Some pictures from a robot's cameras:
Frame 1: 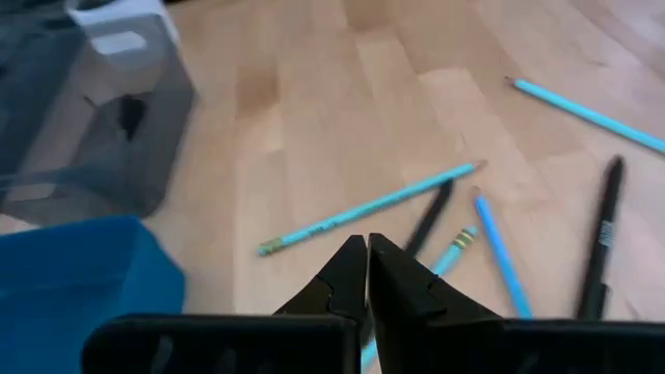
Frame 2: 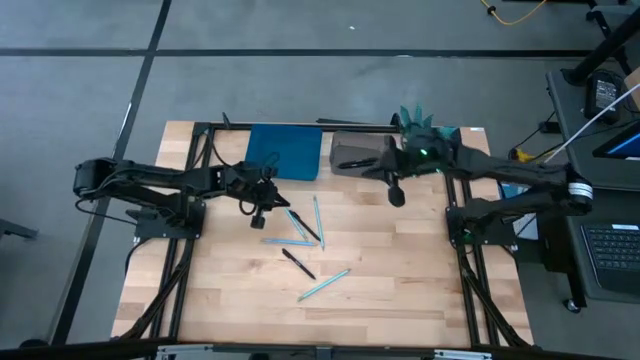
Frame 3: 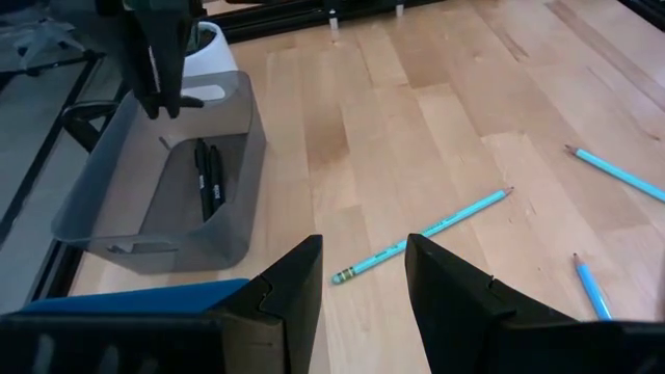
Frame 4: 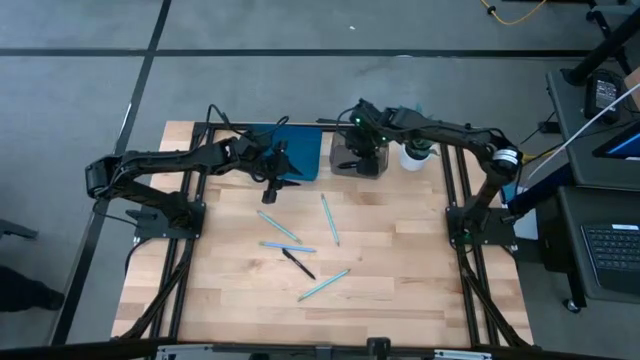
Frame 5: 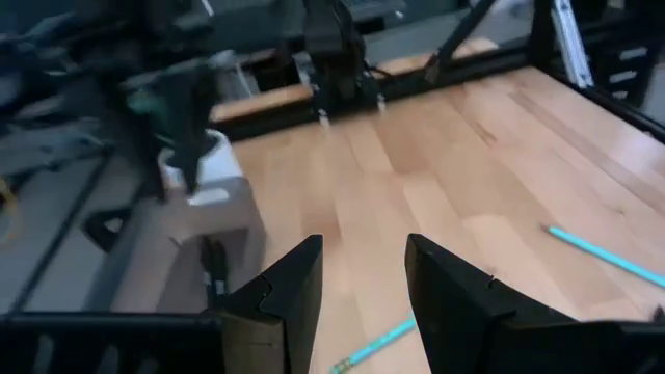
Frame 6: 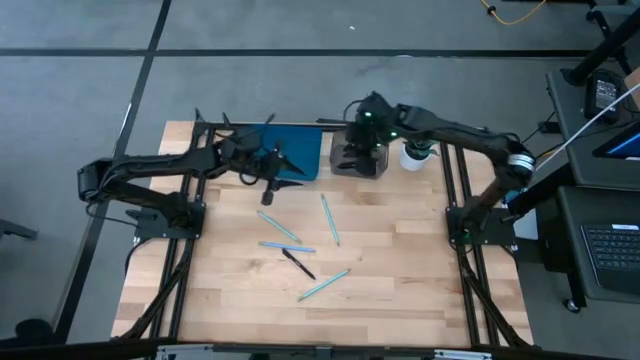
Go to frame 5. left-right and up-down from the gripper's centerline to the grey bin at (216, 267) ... left 15.2 centimetres and down 16.7 centimetres
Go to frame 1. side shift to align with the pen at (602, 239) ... right 15.9 centimetres
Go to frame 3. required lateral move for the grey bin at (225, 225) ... left
